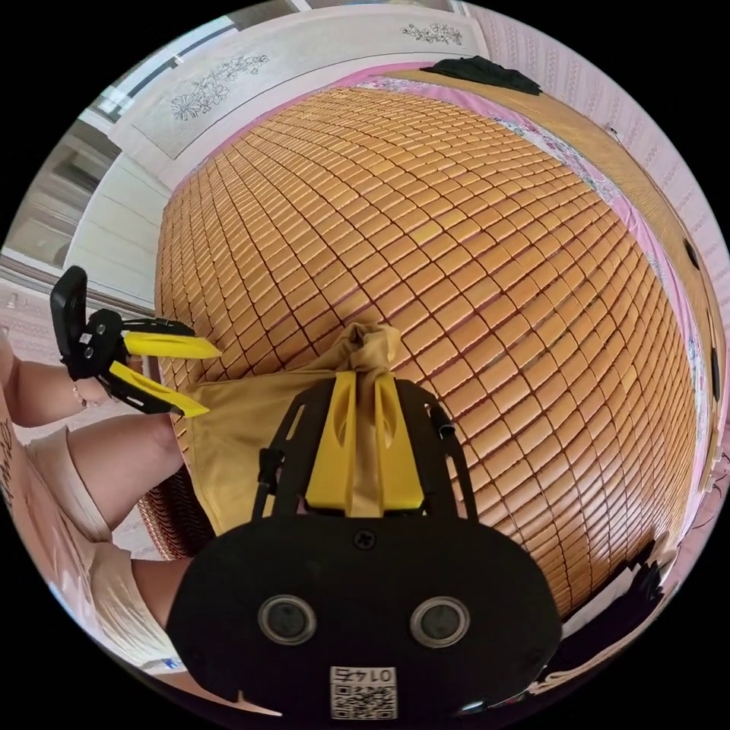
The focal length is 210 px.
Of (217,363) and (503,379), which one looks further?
(217,363)

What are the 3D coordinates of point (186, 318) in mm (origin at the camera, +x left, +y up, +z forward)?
(300, 93, 285)

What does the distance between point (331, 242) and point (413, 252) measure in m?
0.100

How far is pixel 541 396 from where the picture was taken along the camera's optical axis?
16.6 centimetres

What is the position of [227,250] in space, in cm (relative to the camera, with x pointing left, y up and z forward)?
(22.3, 20.2, 27.8)

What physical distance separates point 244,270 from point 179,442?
0.978 ft

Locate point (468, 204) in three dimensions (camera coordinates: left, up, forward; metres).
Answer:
(-0.131, 0.210, 0.199)

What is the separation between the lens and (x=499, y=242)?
0.616 ft

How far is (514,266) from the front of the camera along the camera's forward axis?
0.595ft

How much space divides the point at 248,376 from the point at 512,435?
0.295 meters

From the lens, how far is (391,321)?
0.681ft

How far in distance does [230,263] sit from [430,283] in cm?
29.5

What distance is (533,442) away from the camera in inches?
6.41

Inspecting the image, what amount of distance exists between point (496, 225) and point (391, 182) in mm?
152

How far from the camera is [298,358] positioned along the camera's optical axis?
0.225m

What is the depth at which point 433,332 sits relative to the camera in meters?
0.198

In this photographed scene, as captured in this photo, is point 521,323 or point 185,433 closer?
point 521,323

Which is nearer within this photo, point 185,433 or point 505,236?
point 505,236

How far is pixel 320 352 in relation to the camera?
0.220 meters

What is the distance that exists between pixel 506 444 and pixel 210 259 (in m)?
0.501

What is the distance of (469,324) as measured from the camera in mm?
190
